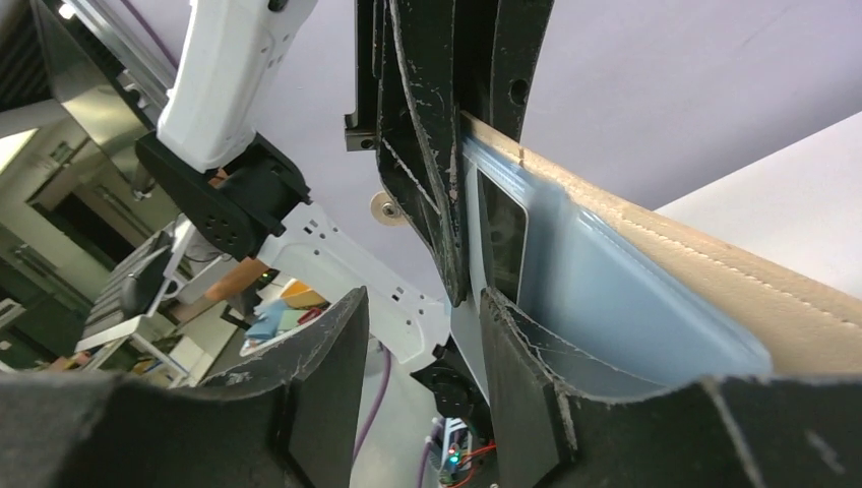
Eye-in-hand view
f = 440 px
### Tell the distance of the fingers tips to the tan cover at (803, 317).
102mm

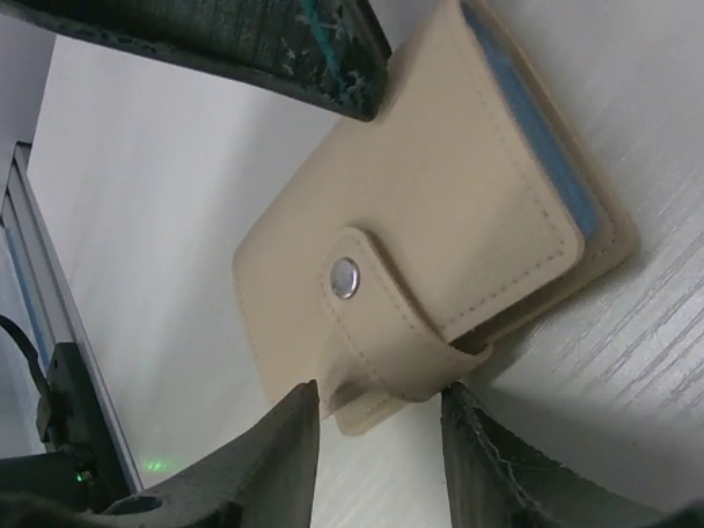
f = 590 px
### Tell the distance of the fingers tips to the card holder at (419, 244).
41mm

